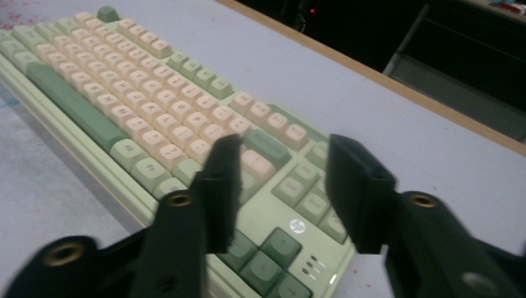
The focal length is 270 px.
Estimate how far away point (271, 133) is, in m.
0.22
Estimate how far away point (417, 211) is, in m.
0.07
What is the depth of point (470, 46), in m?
1.27
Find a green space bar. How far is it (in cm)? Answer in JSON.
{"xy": [104, 133], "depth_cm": 18.9}
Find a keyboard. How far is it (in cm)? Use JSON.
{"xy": [138, 108], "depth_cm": 21.5}
